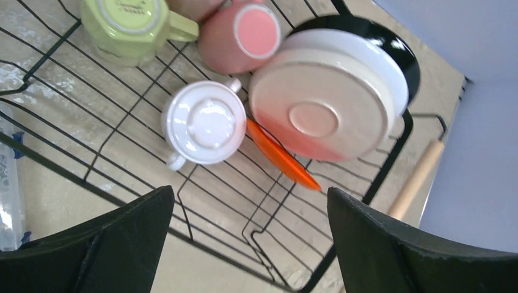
Query: If the image is covered over from the bottom upward, is the yellow-green mug near (130, 25) hidden before the wooden handle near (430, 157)?
Result: no
Query: In a top-to-bottom list of what's in the photo, would the yellow-green mug near (130, 25) be placed after the wooden handle?
Result: no
Query: Which direction would be a mistaken instruction for sliding from the wooden handle over to the yellow-green mug near (130, 25) in this image, right or left?
Result: right
Query: Swiping on a touchscreen showing this image from the white mug near (204, 115) straight over to the wooden handle, would the swipe go right or left?
Result: right
Query: If the yellow-green mug near (130, 25) were shoved to the right across the picture, would it head toward the edge or the middle?
Result: the middle
